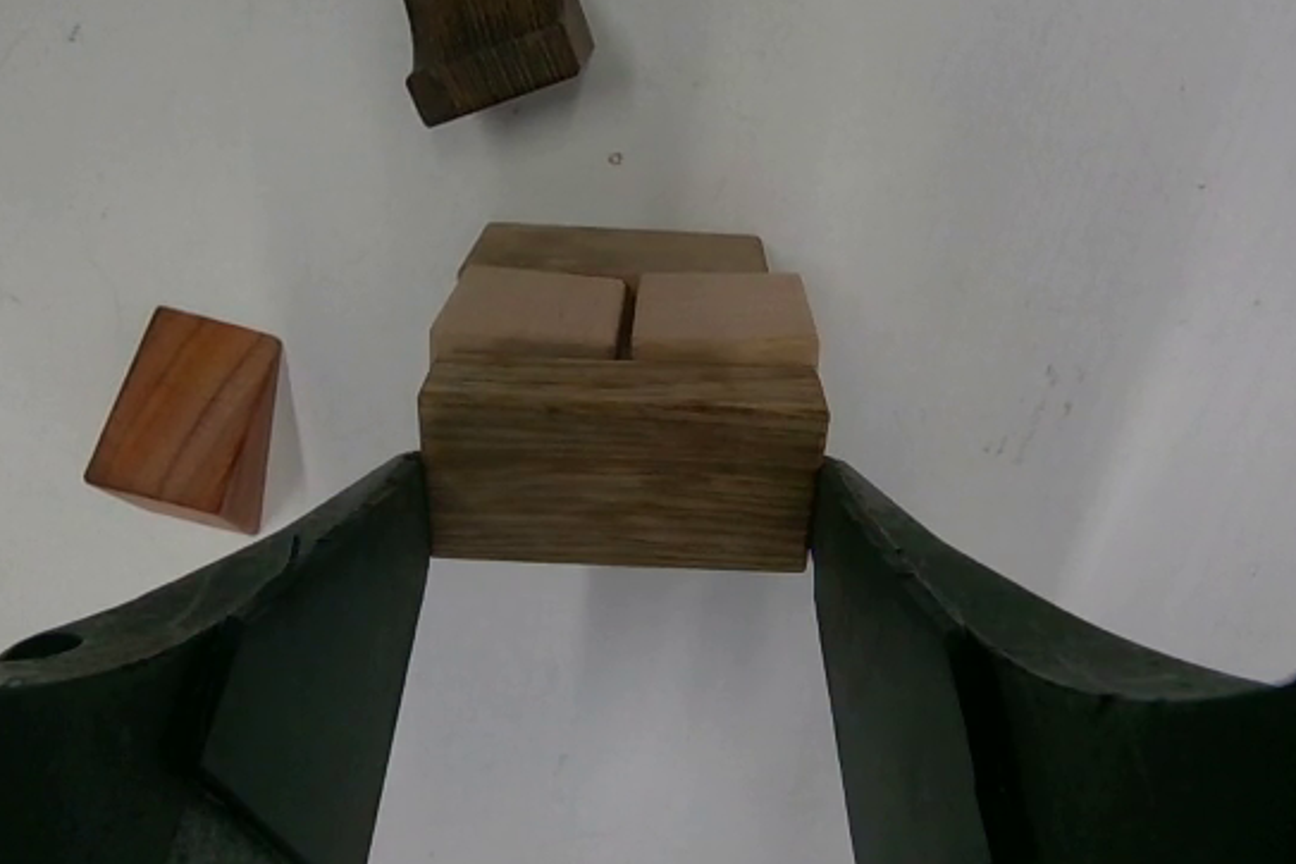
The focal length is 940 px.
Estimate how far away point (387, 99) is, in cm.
19.2
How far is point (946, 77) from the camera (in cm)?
18.6
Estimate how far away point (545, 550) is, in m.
0.15
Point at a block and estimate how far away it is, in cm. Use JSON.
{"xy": [182, 452], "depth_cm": 20.6}
